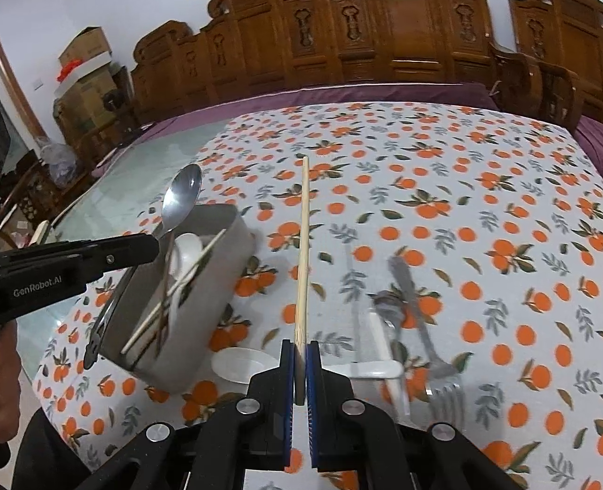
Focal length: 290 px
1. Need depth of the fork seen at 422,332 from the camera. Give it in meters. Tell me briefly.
Close to 0.214 m.
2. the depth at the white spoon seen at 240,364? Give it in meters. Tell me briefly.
That's 0.238 m.
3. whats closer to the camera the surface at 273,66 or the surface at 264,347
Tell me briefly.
Going with the surface at 264,347.
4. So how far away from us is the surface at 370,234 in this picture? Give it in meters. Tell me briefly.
Roughly 0.310 m.
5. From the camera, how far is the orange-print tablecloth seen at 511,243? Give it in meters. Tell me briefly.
Maybe 0.254 m.
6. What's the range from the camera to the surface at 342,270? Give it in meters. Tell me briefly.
The camera is 0.286 m from the surface at 342,270.
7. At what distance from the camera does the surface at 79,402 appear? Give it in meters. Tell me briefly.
The surface at 79,402 sits about 0.237 m away.
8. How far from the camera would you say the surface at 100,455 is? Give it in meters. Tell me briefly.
It's 0.187 m away.
